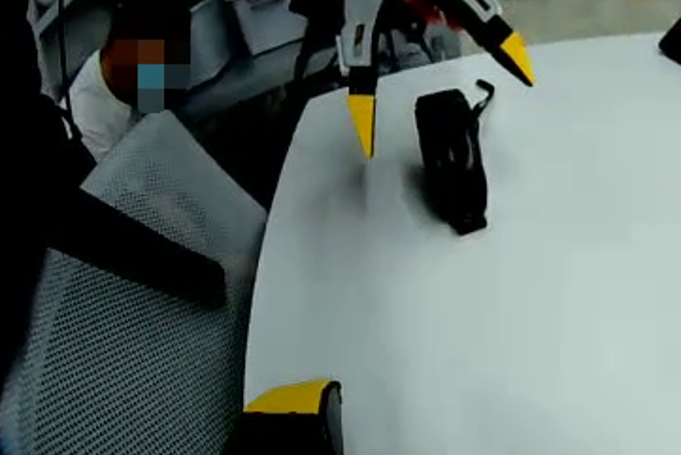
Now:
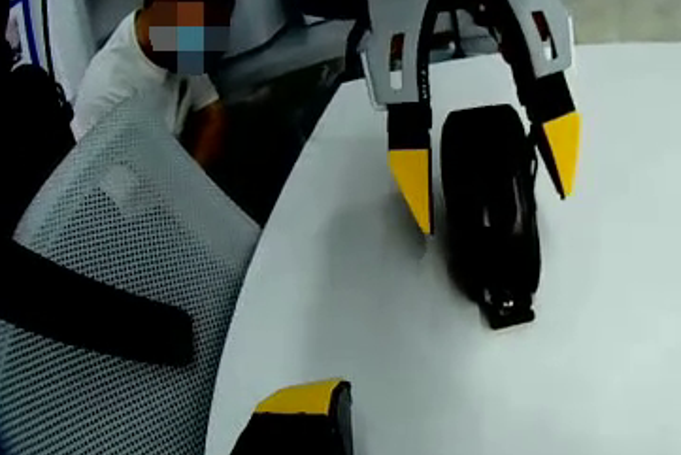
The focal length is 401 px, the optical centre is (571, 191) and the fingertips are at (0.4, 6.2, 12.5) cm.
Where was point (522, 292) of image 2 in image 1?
[478, 211]
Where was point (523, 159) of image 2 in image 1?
[471, 121]
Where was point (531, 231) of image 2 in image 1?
[479, 169]
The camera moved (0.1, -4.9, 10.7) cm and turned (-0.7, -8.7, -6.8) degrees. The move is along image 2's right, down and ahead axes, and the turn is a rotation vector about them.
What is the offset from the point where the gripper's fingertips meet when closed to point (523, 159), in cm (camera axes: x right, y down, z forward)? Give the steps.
Match in image 1: (471, 121)
Lens distortion: too large to triangulate
Depth ≈ 20.0 cm
Right of the camera = (x - centre x) · depth / focal length = (523 - 571) · 20.0 / 401 = -2.4 cm
Down from the camera = (y - centre y) · depth / focal length = (159 - 191) · 20.0 / 401 = -1.6 cm
Offset = (right, down, depth) - fingertips = (-2.4, -1.6, 20.0) - (0.4, 6.2, 12.5) = (-2.8, -7.8, 7.5) cm
Would the fingertips close on that exact spot? no
